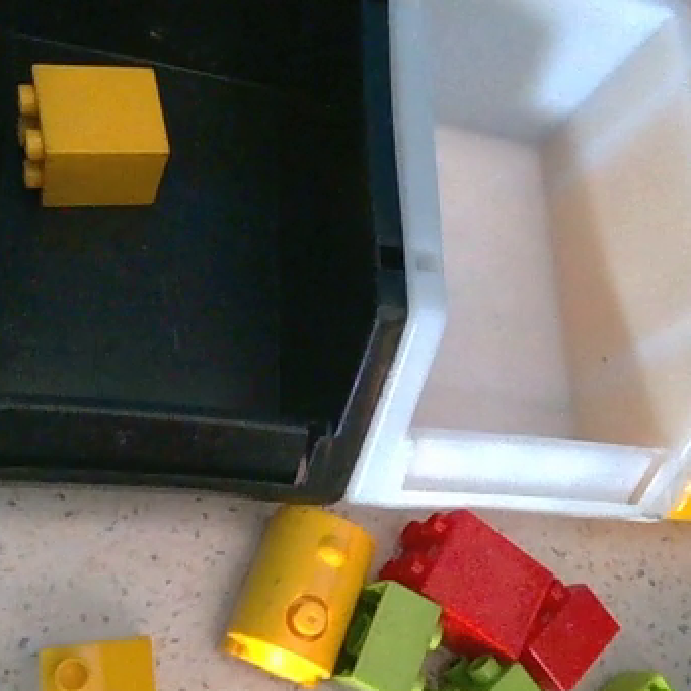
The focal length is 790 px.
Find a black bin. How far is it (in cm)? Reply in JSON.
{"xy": [203, 337], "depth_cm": 26.8}
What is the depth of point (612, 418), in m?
0.289
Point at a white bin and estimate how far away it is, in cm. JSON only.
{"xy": [576, 359], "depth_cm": 31.1}
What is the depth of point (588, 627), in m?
0.252
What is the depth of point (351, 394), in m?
0.218
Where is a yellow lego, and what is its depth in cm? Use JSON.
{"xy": [90, 126], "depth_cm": 24.2}
